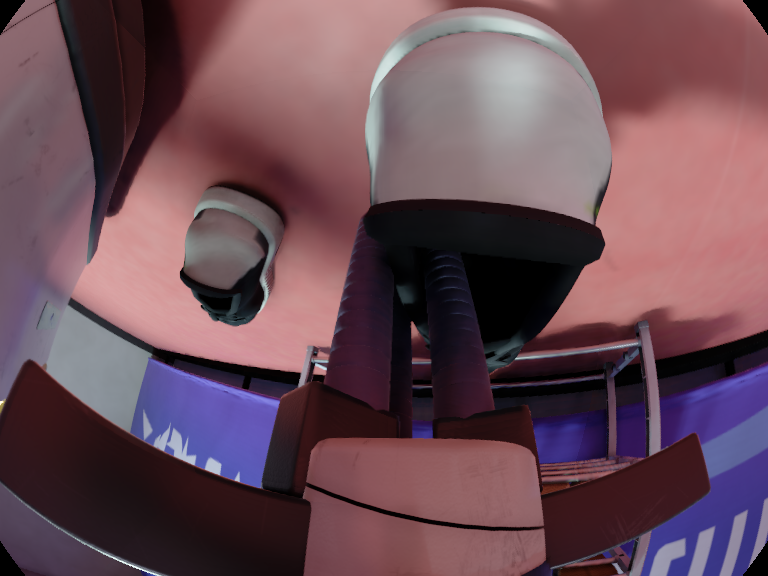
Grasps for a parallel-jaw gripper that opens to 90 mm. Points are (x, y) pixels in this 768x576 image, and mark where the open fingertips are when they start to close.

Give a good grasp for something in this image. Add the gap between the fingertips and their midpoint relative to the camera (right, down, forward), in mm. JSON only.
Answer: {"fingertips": [[310, 152], [650, 172]], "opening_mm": 89, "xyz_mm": [25, -32, 53]}

